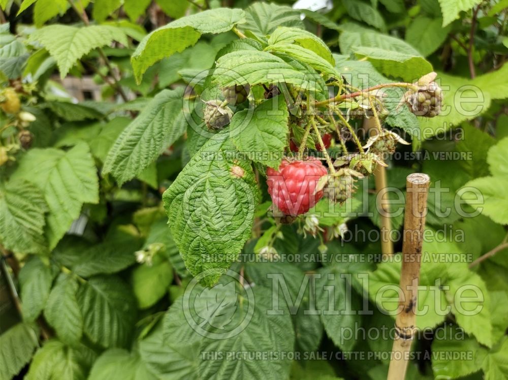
[request] In the real world, how wide is the unripe green raspberry at (x=424, y=97) (inches)? Number only.
[reply] 0.5
[request] need width of the ripe red raspberry at (x=295, y=185)
Measure in inches. Number only.
[reply] 0.8
[request] What's the green leaf at (x=211, y=206)'s width (inches)? Number only.
[reply] 1.3
[request] From where this photo was taken, how far away is the bamboo stake at (x=380, y=187) (inches)? Number only.
[reply] 11.8
